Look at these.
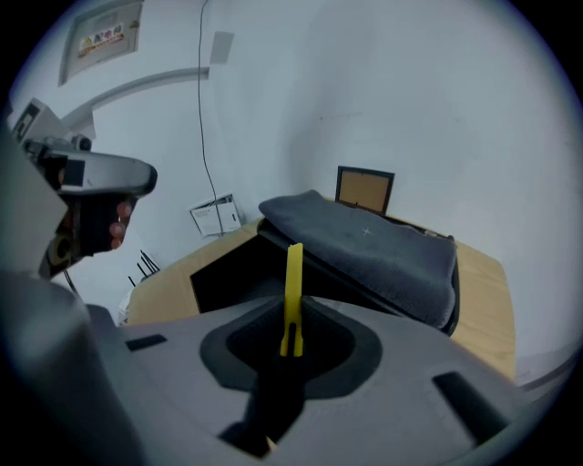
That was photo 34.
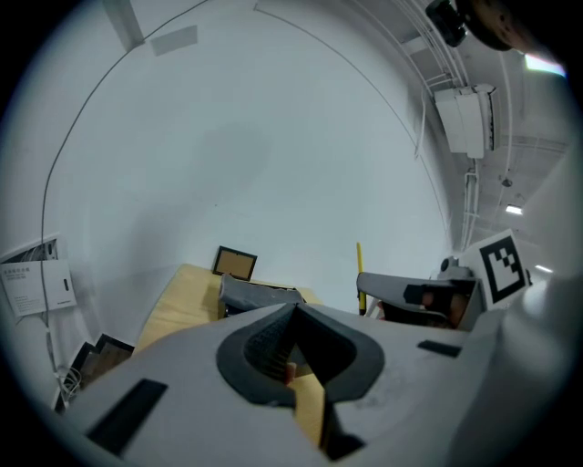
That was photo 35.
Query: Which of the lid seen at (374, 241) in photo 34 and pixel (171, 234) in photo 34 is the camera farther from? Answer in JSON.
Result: {"answer": "pixel (171, 234) in photo 34"}
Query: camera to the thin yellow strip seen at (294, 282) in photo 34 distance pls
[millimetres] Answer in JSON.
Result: {"answer_mm": 114}
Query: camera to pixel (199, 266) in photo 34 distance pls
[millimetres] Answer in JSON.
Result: {"answer_mm": 247}
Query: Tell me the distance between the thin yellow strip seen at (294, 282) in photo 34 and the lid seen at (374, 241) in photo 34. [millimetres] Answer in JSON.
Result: {"answer_mm": 89}
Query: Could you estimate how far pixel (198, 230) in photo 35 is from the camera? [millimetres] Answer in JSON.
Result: {"answer_mm": 437}
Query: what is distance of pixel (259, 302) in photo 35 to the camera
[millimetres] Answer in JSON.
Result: {"answer_mm": 307}
